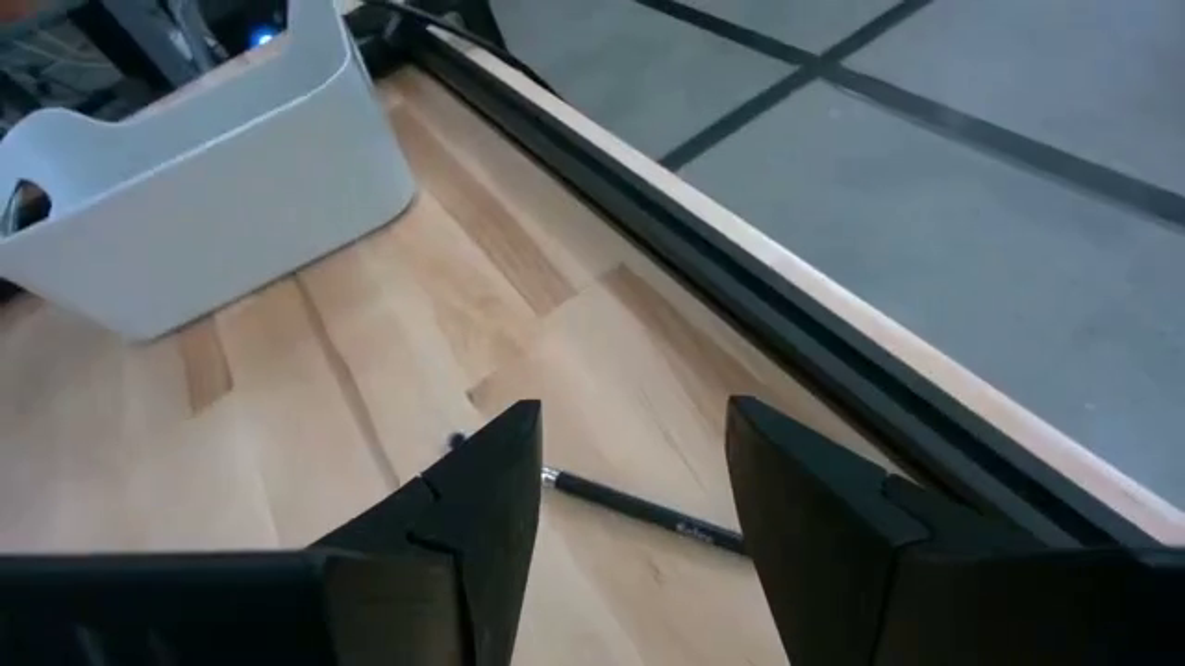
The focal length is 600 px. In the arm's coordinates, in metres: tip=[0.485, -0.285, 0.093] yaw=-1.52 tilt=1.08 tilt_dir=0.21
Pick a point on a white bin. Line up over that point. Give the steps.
White bin: pixel (176, 185)
Going straight down, the gripper lands at: (721, 591)
Gap right in the picture ~ -0.206 m
Gap up in the picture ~ 0.164 m
Picture right, in the arm's axes = (cos(yaw), sin(yaw)) = (cos(-1.52), sin(-1.52)) = (0.051, -0.999)
Picture up, in the arm's axes = (-sin(yaw), cos(yaw)) = (0.999, 0.051)
Move = gap right * picture right + gap up * picture up = -0.206 * (0.051, -0.999) + 0.164 * (0.999, 0.051) = (0.153, 0.214) m
New position = tip + move = (0.485, -0.285) + (0.153, 0.214) = (0.638, -0.071) m
Length of the move = sqrt(0.153**2 + 0.214**2) = 0.263 m
Lined up before moving (within 0.02 m)? 0.263 >= 0.02, so no
